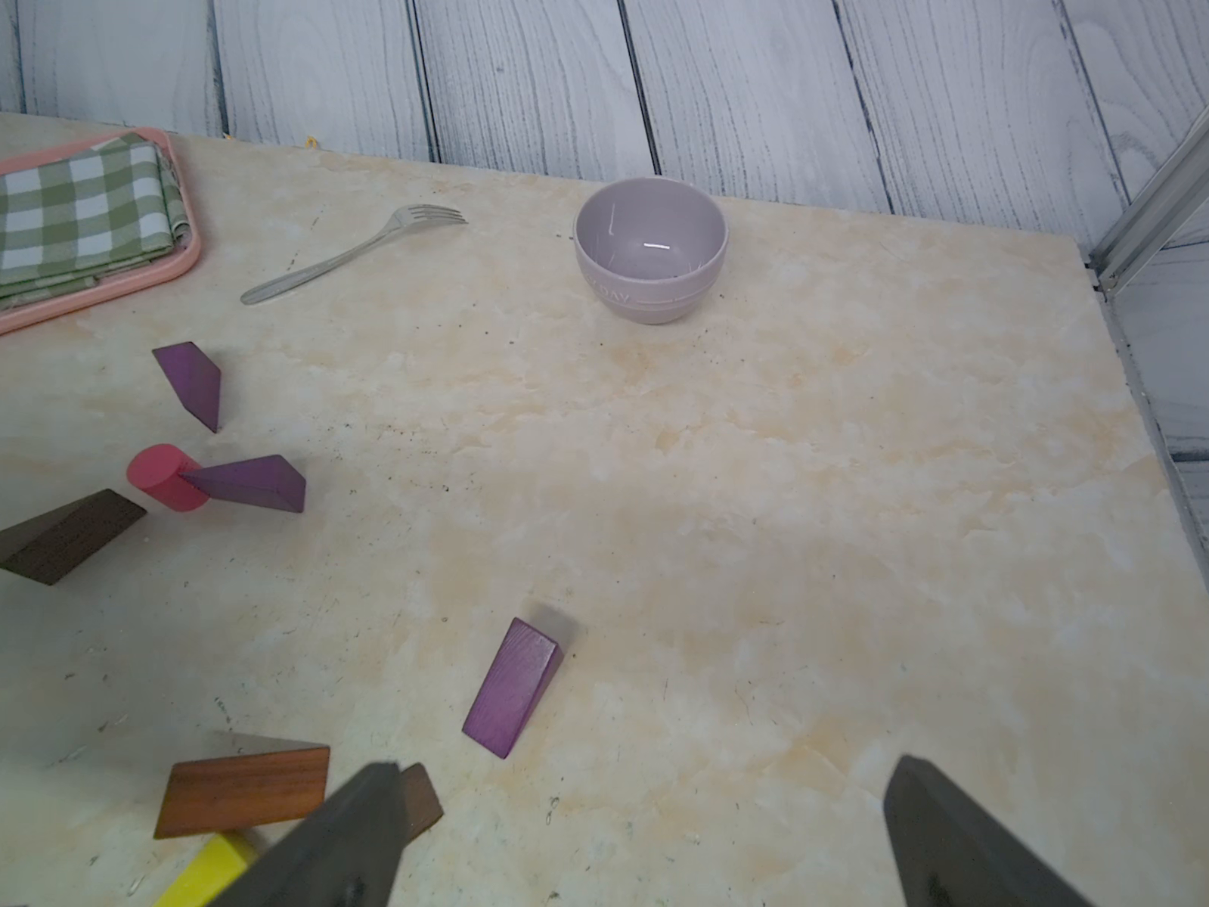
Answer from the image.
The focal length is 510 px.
Query: Not the length, the width: how wide is the lilac bowl at (648,225)?
[a] 38.5cm [b] 6.1cm [c] 11.2cm [d] 20.8cm
Result: c
Query: How far from the camera would you say the lilac bowl at (648,225) is?
[a] 40.7cm [b] 61.0cm
Result: a
